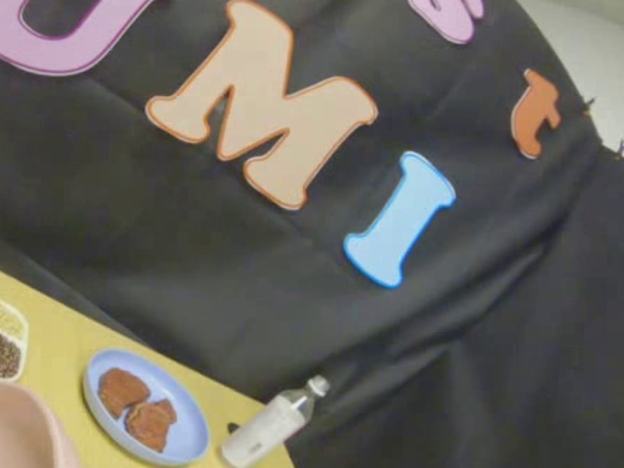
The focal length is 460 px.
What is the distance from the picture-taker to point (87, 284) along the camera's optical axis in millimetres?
750

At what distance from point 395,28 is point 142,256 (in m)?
0.743

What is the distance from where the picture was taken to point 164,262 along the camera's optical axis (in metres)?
0.799

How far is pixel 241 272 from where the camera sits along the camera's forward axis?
2.852 feet

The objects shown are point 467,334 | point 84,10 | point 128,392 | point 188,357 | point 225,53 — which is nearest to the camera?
point 128,392

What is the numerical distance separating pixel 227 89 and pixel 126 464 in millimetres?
668

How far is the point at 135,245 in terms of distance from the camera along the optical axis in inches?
30.12

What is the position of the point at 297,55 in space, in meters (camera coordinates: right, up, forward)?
(0.008, 0.365, 0.796)

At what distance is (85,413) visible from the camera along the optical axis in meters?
0.455

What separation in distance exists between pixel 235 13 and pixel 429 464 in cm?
113.9

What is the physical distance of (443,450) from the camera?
99.6 cm

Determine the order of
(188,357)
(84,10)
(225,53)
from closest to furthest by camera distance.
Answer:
(84,10), (225,53), (188,357)

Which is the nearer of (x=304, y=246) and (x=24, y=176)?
(x=24, y=176)

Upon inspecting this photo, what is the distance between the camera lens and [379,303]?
102.5 cm

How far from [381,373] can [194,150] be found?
0.735 m

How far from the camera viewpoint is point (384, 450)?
41.92 inches

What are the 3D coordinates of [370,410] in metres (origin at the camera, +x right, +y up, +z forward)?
(0.184, -0.496, 1.131)

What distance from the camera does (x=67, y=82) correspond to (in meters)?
0.631

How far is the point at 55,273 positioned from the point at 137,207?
0.667 feet

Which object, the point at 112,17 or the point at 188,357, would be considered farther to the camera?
the point at 188,357

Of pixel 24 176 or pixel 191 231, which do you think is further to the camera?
pixel 191 231

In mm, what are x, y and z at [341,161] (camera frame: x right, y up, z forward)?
(65, 156, 892)

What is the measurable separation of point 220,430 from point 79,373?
270mm
